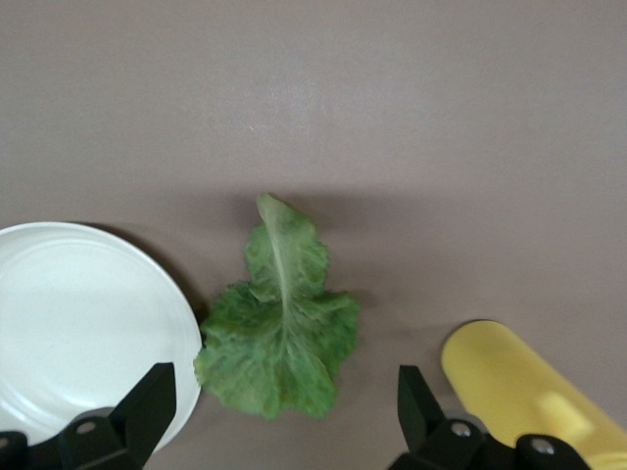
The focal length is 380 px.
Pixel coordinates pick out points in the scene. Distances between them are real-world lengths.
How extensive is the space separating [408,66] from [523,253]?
0.16m

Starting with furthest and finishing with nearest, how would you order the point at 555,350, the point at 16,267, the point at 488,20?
1. the point at 555,350
2. the point at 16,267
3. the point at 488,20

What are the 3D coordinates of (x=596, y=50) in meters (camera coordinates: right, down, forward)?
(0.193, -0.128, 0.258)

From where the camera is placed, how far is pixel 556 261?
29.0 cm

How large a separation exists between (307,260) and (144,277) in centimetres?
12.4

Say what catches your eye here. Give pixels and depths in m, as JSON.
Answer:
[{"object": "yellow squeeze bottle", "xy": [529, 382], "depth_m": 0.220}, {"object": "leaf", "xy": [279, 323], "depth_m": 0.282}]

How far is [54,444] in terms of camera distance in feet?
0.34

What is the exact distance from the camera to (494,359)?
25.0cm

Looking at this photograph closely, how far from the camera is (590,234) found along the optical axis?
0.29m

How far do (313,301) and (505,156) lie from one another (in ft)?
0.58

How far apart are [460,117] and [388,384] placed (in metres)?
0.22

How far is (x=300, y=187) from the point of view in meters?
0.28

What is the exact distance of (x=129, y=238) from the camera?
0.28 meters

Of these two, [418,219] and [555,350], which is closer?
[418,219]

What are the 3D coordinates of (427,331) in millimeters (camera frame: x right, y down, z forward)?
(89, 76, 303)

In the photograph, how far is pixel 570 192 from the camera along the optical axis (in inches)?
10.98

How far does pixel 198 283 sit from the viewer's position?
294 millimetres
